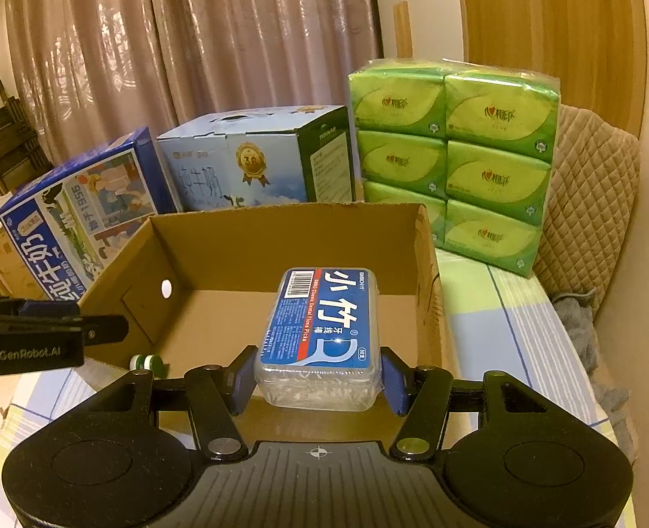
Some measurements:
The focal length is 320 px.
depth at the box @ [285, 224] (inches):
13.3
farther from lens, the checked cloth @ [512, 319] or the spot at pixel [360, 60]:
spot at pixel [360, 60]
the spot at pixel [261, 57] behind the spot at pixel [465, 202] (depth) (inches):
26.7
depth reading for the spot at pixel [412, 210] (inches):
11.9
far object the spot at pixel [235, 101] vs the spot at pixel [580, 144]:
spot at pixel [235, 101]
